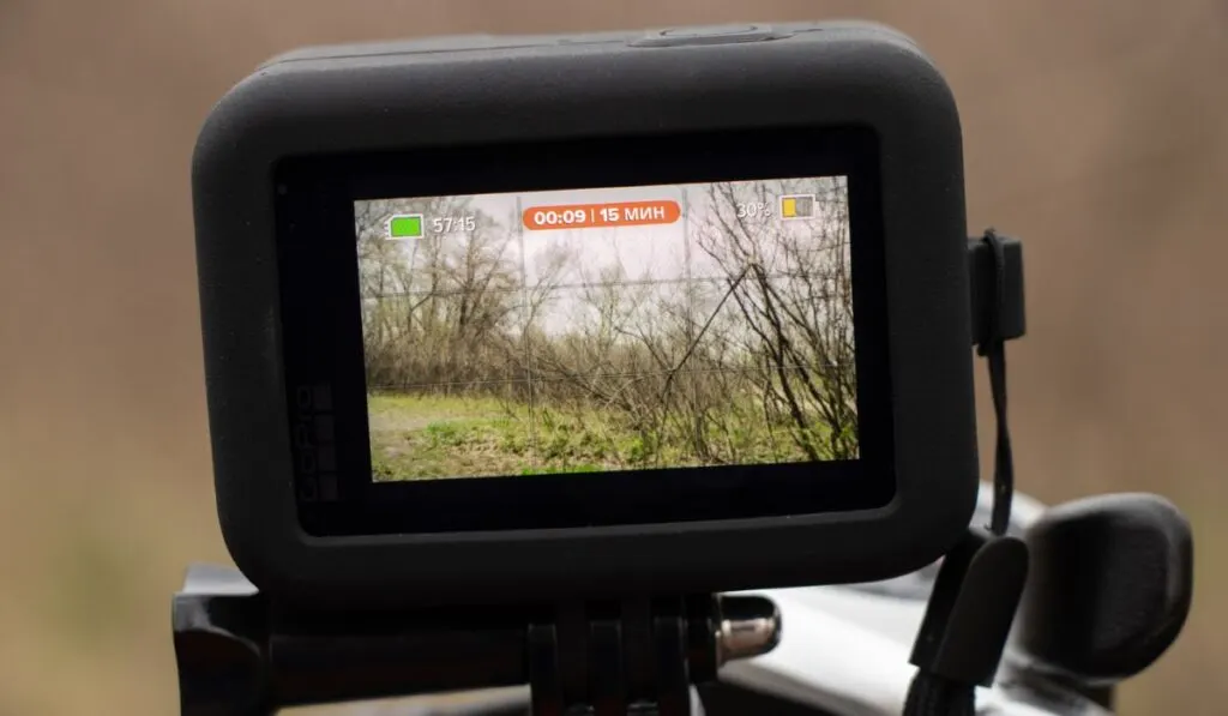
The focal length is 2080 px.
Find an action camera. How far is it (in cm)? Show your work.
Position in the image: (585, 318)
Edges: (205, 337), (967, 294)
Size in pixels = √((967 - 205)² + (337 - 294)²) = 763 px
Real size ≈ 7.5 cm
Distance from the camera = focal length · real size / size in pixels = 2080 · 7.5 / 763 = 20.4 cm
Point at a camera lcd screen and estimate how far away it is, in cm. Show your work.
Position in the image: (585, 330)
Edges: (282, 346), (885, 320)
Size in pixels = √((885 - 282)² + (346 - 320)²) = 604 px
Real size ≈ 6.0 cm
Distance from the camera = focal length · real size / size in pixels = 2080 · 6.0 / 604 = 20.7 cm
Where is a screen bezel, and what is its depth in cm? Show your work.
Position in the image: (559, 495)
Edges: (284, 343), (888, 328)
Size in pixels = √((888 - 284)² + (343 - 328)²) = 604 px
Real size ≈ 5.9 cm
Distance from the camera = focal length · real size / size in pixels = 2080 · 5.9 / 604 = 20.3 cm
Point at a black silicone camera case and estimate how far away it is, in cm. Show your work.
Position in the image: (585, 109)
Edges: (205, 318), (967, 275)
Size in pixels = √((967 - 205)² + (318 - 275)²) = 763 px
Real size ≈ 7.4 cm
Distance from the camera = focal length · real size / size in pixels = 2080 · 7.4 / 763 = 20.2 cm
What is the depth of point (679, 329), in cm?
20.5
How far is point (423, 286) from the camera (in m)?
0.205
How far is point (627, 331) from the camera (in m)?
0.205
